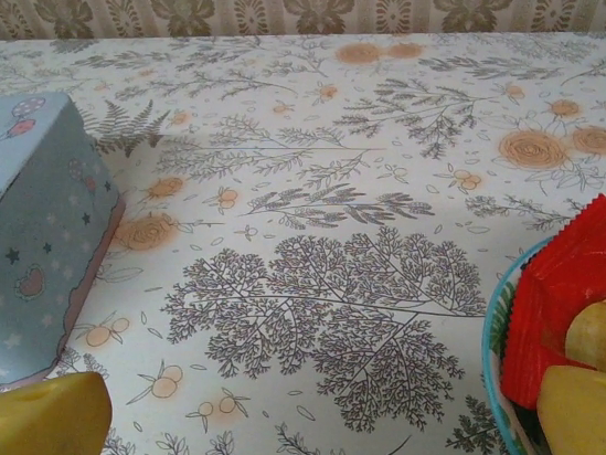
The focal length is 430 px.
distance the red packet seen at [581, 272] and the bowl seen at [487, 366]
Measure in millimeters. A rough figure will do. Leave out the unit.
53

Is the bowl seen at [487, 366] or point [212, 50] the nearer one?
bowl seen at [487, 366]

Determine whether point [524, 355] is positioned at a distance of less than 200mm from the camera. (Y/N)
Y

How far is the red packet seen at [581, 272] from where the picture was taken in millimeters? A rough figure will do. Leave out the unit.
143

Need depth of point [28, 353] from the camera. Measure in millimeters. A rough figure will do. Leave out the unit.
189

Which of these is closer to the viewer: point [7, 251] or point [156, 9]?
point [7, 251]

